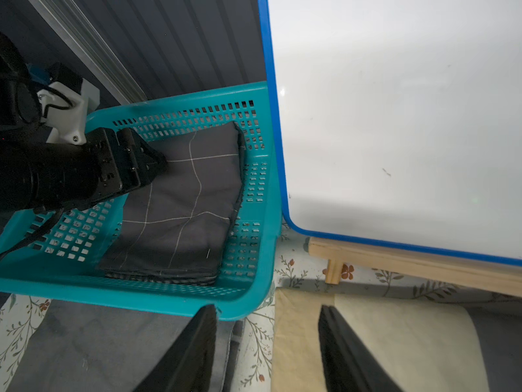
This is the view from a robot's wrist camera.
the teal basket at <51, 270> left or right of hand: left
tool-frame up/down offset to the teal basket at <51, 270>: down: 117 mm
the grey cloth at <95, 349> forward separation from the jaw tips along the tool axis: 88 mm
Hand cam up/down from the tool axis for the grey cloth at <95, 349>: down
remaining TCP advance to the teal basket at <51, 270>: 143 mm
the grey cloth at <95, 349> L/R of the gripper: left
